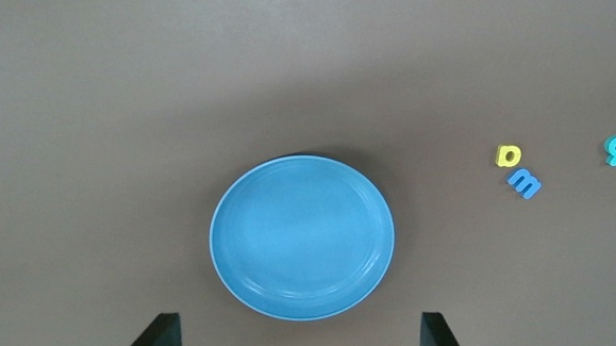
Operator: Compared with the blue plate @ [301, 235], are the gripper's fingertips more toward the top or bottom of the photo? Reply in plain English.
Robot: The gripper's fingertips are closer to the bottom edge than the blue plate @ [301, 235].
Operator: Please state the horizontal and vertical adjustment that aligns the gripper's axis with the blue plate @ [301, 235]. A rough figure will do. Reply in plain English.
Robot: Move 2 cm to the left and 4 cm down.
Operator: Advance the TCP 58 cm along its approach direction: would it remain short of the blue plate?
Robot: no
